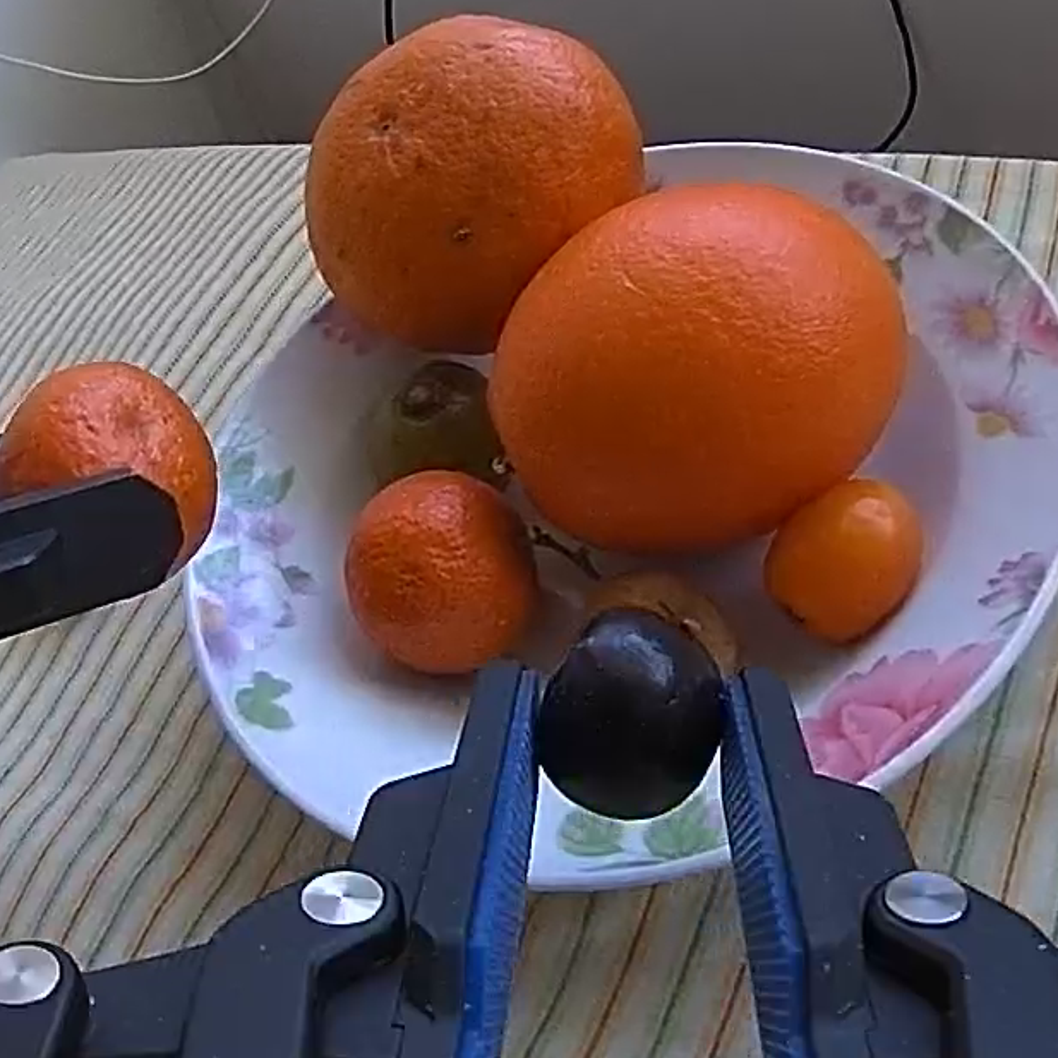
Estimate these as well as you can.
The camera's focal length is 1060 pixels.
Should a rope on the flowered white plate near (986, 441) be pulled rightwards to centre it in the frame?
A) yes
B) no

B) no

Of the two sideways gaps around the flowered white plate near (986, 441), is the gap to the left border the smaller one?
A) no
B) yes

A) no

